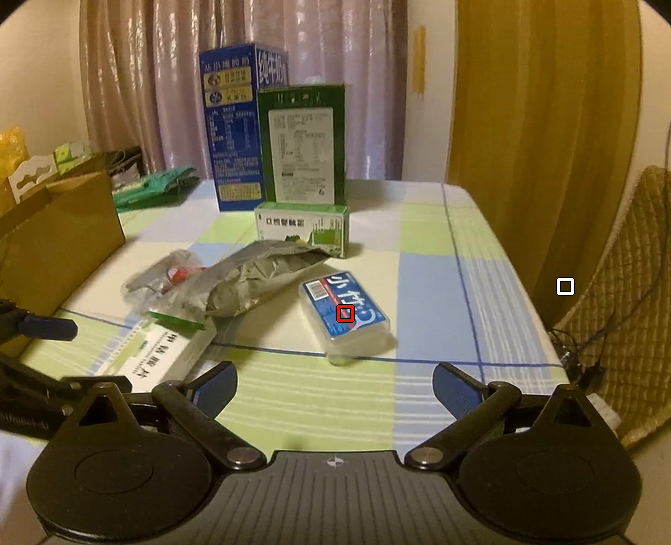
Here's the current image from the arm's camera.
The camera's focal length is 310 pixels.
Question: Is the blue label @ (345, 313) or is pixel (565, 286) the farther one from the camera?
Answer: pixel (565, 286)

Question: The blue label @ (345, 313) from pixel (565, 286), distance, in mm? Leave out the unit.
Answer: 737

